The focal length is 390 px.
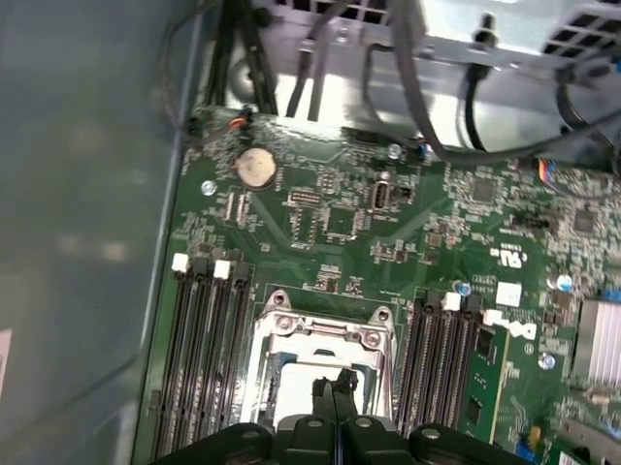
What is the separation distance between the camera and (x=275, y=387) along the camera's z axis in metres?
0.20

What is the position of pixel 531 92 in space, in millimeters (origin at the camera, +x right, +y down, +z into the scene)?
(132, -87, 227)

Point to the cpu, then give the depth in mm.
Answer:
[292, 392], 197 mm

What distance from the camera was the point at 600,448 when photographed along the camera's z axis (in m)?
0.17

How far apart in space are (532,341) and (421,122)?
138 millimetres

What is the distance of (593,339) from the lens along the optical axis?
0.654 feet

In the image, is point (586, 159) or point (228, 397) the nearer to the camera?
point (228, 397)

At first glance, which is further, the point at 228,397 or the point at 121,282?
the point at 228,397

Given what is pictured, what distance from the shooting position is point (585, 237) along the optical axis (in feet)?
0.69

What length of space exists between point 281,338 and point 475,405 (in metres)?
0.10

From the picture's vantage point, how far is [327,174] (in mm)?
209

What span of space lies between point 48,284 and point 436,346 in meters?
0.18

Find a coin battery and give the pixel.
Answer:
(257, 168)

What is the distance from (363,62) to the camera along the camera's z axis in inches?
8.84

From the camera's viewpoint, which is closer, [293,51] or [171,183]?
[171,183]

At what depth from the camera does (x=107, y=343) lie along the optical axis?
0.16 meters

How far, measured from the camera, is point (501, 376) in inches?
6.92

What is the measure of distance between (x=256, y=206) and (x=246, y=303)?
52 millimetres

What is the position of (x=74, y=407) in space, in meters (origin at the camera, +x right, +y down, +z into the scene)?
(-0.087, 0.063, 0.140)
